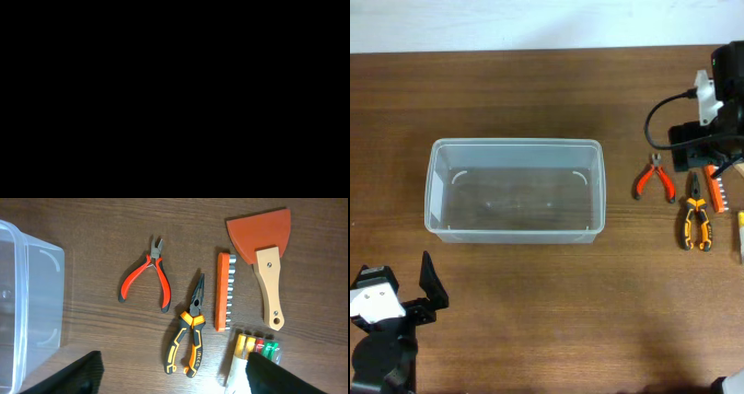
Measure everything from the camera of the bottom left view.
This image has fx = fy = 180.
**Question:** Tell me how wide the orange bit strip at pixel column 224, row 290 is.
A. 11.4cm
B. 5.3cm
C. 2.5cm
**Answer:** C. 2.5cm

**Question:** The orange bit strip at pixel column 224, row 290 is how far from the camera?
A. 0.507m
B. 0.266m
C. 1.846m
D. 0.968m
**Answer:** B. 0.266m

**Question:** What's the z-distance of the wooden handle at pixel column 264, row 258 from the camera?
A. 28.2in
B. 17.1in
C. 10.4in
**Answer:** C. 10.4in

